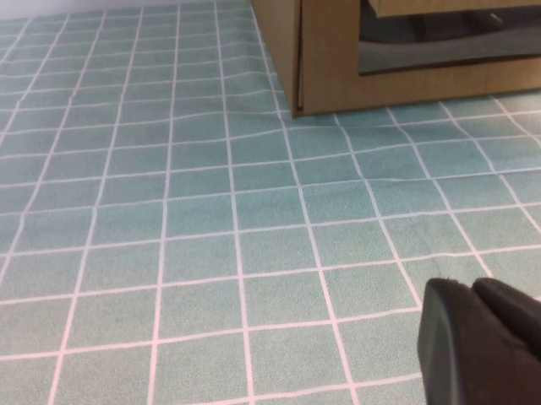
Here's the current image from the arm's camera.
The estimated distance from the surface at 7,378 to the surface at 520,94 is 45 centimetres.
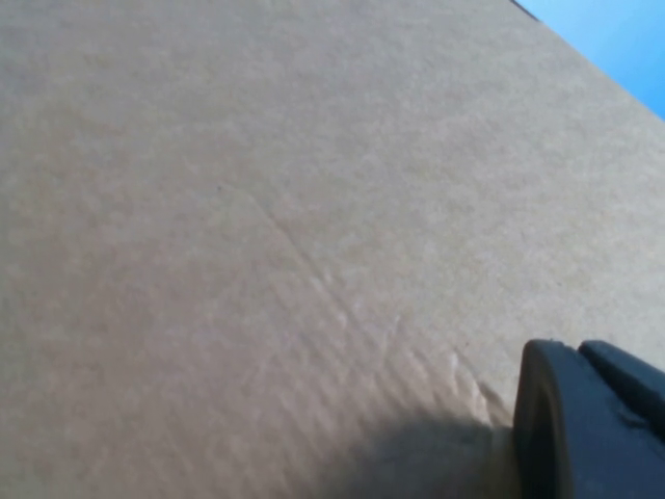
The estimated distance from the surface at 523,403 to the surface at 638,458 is 3 centimetres.
